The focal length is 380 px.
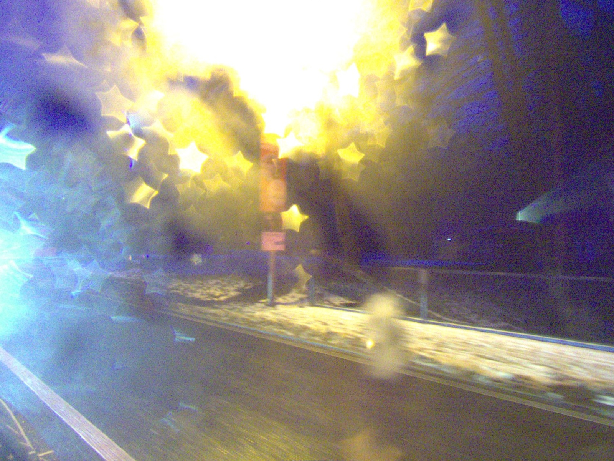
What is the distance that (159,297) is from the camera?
421 inches

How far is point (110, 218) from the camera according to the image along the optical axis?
210 ft

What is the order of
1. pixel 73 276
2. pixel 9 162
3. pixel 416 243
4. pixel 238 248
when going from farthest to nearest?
pixel 238 248 > pixel 416 243 > pixel 9 162 > pixel 73 276

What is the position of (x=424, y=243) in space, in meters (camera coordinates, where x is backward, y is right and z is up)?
(-54.50, 16.96, -1.82)

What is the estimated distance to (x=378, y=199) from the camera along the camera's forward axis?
46.8 m

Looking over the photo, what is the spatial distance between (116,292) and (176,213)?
42.6 meters

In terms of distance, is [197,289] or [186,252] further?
[186,252]

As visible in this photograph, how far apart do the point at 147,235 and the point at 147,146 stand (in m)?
32.4

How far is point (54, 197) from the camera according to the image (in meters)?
39.6

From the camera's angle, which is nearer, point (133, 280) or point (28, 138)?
point (133, 280)

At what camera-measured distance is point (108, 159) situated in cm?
7345

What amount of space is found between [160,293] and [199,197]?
4428 cm

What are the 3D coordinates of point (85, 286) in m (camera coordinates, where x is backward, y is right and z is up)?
(-13.30, -7.56, -1.84)

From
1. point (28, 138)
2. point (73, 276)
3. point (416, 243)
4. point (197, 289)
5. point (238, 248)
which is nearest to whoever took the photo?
point (197, 289)

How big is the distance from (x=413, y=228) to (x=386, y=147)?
33.2 metres

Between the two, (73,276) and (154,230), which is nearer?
(73,276)

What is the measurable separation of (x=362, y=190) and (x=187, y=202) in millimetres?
51103

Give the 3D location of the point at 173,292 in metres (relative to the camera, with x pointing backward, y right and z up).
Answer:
(-11.19, -3.85, -1.74)

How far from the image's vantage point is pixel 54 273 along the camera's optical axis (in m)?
18.5

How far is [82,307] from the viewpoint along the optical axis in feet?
30.3

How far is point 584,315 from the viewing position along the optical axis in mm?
13504

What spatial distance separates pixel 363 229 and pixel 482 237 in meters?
27.7

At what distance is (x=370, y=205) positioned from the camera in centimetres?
5274
